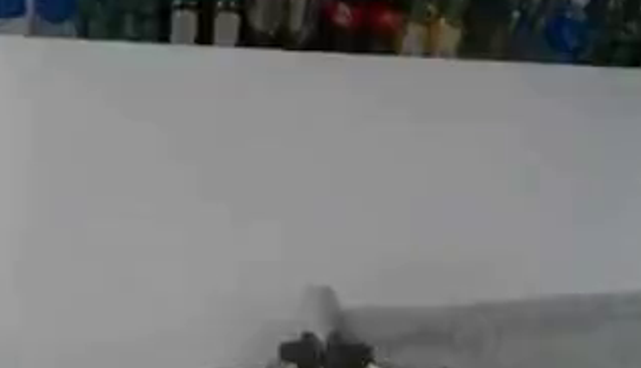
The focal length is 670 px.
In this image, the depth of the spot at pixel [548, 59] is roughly 54.9in.
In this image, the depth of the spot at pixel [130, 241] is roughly 10.3in.
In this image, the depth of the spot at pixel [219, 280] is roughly 10.0in.
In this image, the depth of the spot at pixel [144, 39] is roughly 46.0in.
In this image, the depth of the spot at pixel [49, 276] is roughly 9.4in.
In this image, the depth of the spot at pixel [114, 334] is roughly 8.9in.
